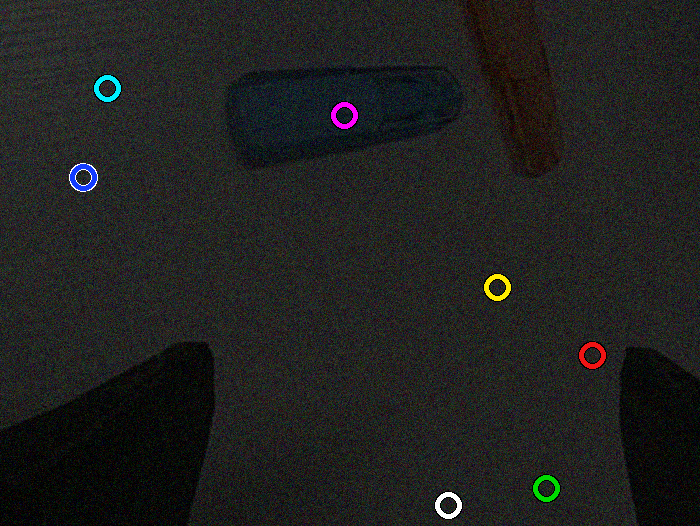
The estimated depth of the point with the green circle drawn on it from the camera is 33.1 cm.
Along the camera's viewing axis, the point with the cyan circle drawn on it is 24.8 cm out.
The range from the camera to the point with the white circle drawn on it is 30.8 cm.
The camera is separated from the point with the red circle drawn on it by 34.2 cm.
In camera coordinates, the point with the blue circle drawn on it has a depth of 24.5 cm.
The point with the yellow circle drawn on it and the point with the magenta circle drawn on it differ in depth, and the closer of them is the point with the magenta circle drawn on it.
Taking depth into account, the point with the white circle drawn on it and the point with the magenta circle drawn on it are 14.8 cm apart.
